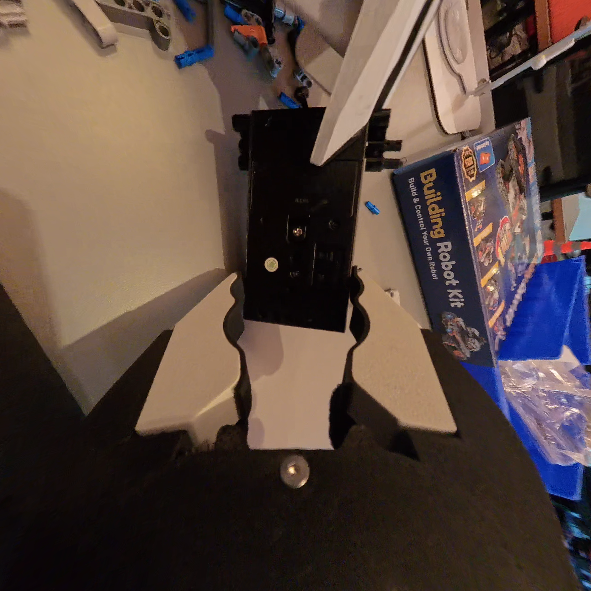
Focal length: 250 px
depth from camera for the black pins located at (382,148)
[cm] About 11.9 centimeters.
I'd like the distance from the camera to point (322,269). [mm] About 128 millimeters.
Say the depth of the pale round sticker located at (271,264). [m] About 0.132 meters.
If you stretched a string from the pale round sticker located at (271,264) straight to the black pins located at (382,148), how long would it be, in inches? About 3.0 inches.
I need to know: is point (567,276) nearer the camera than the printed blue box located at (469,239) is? No.
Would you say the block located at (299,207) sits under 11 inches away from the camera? Yes.
